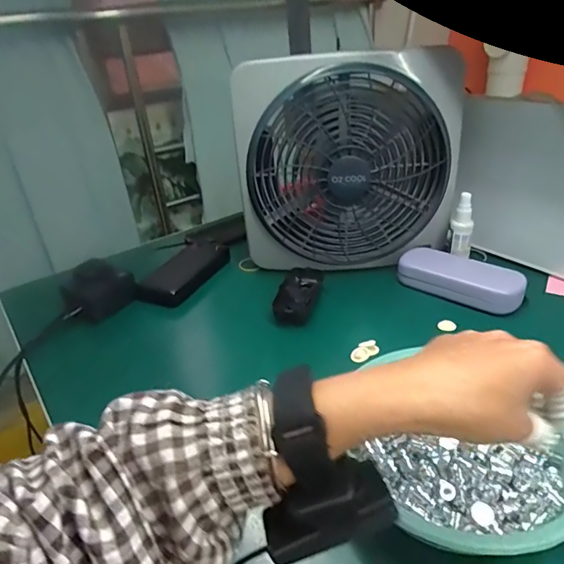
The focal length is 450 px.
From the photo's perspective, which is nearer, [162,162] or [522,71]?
[162,162]

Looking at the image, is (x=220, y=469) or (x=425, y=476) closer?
(x=220, y=469)

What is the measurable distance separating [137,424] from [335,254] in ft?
1.642

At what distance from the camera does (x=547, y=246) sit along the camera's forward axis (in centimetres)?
62.1

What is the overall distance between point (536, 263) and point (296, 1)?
59.0 centimetres

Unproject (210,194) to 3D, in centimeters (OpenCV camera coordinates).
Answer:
(-28.0, -34.5, 176.7)

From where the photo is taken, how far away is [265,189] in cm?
63.7

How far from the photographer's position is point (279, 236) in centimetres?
66.2

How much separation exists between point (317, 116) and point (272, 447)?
1.582 feet

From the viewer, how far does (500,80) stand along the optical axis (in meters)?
2.229

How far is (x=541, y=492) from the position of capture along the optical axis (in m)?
0.323

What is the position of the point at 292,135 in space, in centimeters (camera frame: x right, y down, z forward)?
(1.4, -19.7, 60.6)

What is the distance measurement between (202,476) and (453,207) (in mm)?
548

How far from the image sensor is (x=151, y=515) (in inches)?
8.66

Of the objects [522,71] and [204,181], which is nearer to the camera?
[204,181]

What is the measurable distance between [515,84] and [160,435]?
258.1cm

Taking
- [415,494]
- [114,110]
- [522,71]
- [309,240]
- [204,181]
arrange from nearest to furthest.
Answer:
[415,494]
[309,240]
[114,110]
[204,181]
[522,71]

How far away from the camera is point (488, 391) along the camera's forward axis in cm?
22.8

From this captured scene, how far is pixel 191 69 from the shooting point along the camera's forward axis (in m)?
1.549

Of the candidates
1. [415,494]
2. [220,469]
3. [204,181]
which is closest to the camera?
[220,469]

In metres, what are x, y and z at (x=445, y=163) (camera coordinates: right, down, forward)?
(0.222, -0.162, 0.614)

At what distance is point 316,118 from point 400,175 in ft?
0.461

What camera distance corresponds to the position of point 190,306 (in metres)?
0.667
